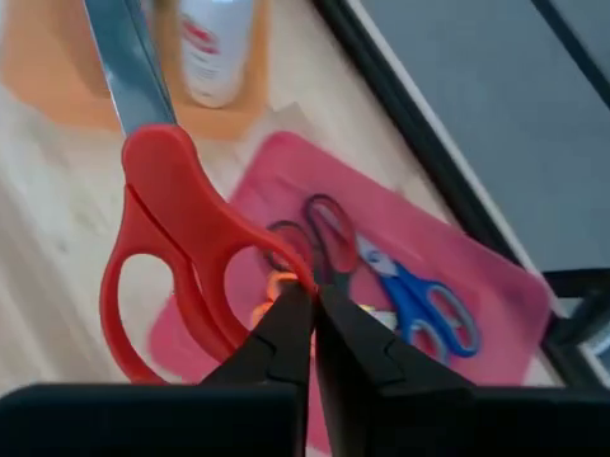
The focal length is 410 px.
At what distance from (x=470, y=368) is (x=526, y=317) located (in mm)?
65

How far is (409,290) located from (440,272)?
43mm

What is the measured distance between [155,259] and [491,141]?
1433 millimetres

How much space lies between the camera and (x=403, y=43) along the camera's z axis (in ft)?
4.859

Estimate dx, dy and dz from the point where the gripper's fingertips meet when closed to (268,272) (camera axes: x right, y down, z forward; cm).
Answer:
(-3.3, 1.7, 23.6)

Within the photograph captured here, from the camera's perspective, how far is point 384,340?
74mm

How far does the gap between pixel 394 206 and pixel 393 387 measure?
33.3cm

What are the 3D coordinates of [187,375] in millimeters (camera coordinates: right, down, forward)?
(-92, 115, 318)

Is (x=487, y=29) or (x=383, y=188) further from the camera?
(x=487, y=29)

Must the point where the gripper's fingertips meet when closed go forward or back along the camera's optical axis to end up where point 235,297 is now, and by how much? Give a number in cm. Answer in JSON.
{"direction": "forward", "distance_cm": 22.6}

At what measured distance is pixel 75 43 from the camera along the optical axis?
34.2 cm

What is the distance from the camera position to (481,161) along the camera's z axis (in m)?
1.472

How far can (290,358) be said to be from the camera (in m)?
0.066

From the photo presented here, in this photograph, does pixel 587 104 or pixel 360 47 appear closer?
pixel 360 47

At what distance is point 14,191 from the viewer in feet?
1.029

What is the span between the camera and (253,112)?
305 mm

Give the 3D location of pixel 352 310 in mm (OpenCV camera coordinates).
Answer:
(10, 17, 87)

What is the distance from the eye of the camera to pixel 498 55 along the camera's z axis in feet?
5.188

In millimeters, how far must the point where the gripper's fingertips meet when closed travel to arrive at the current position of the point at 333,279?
249

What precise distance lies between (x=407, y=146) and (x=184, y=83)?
212 mm

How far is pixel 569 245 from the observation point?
1495 millimetres

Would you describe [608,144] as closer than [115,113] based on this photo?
No

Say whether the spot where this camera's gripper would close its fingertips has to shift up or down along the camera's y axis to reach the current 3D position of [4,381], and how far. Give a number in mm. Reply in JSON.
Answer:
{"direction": "down", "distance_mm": 94}

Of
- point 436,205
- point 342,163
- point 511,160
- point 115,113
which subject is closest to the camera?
point 115,113

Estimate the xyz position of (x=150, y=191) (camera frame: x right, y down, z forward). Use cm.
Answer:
(-3.6, -0.9, 9.5)

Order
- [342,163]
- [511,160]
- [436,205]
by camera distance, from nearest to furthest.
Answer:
[342,163] < [436,205] < [511,160]

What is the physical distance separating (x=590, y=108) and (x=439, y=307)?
1.658m
